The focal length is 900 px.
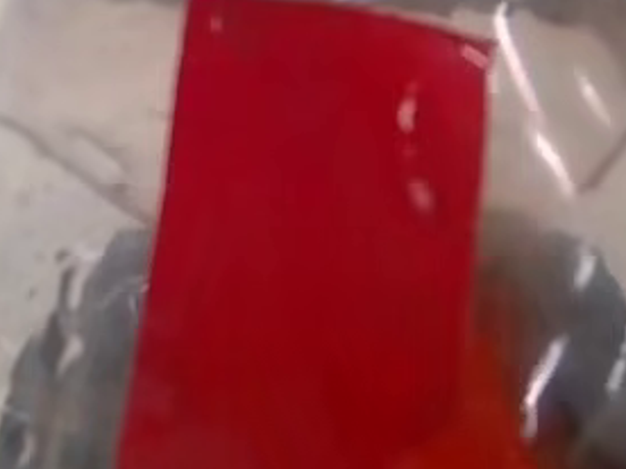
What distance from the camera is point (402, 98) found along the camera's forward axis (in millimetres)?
78

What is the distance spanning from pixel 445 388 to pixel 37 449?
0.088 feet

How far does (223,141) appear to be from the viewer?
0.234 feet

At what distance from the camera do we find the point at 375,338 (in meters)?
0.06

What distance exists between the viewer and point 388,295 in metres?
0.06

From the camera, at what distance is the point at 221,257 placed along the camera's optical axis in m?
0.06

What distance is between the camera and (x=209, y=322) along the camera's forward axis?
2.37 inches

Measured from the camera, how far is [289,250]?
2.45 inches

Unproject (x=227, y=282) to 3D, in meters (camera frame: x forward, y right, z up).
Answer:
(0.062, -0.006, -0.003)

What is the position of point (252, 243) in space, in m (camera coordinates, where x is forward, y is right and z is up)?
(0.063, -0.004, -0.001)

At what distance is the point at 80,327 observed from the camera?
6.8cm

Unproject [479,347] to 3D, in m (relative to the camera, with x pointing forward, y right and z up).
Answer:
(0.059, 0.011, -0.007)

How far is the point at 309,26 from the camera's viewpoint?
81mm
